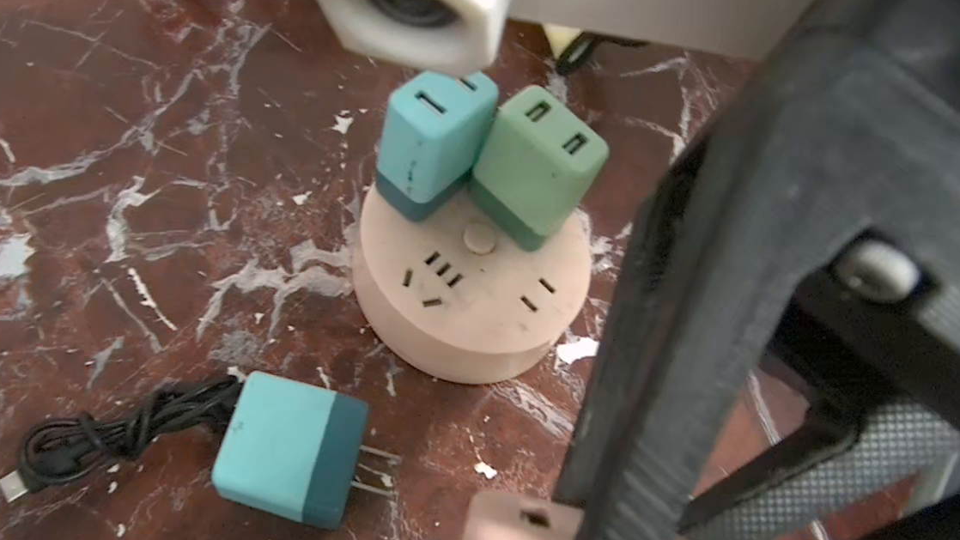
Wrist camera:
Range to the teal plug at (285, 468)? (in inches)
=> 7.6
I need the width of the teal plug at (285, 468). (in inches)
=> 1.8
i need the depth for the blue socket block at (440, 114)
(in inches)
=> 8.2
Quick check: how far is the teal plug at (285, 468) from the blue socket block at (440, 114)? (in inches)
=> 5.1
